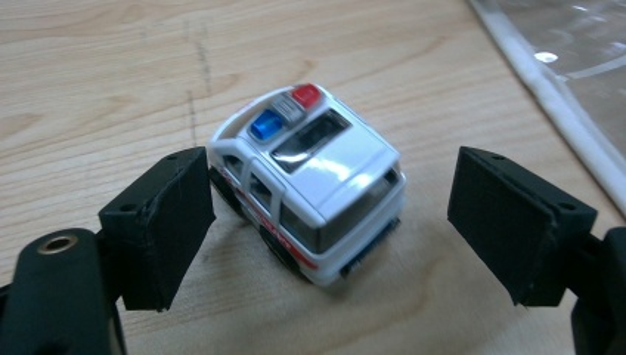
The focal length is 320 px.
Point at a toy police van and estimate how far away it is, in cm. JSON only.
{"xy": [304, 173], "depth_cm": 8.7}
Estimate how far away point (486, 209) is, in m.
0.084
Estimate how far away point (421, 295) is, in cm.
9.7
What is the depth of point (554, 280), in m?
0.070
